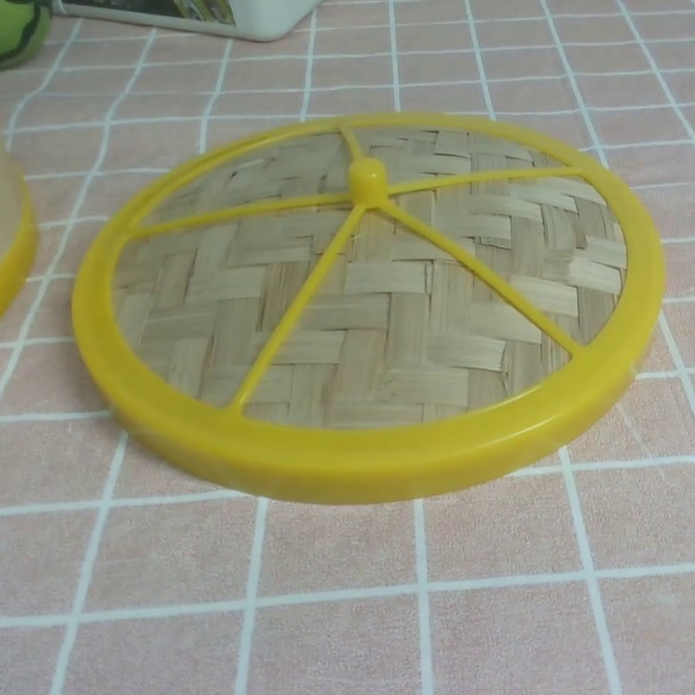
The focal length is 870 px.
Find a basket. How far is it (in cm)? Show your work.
Location: (367, 297)
Endpoints: (78, 345), (663, 272)
Span in pixels = √((663 − 78)² + (345 − 272)²) = 590 px
Real span ≈ 20.9 cm
Distance = focal length × real span ÷ span in pixels = 870 × 20.9 ÷ 590 = 30.8 cm
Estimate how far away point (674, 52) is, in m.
0.499
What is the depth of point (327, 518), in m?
0.268
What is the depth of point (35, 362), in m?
0.321
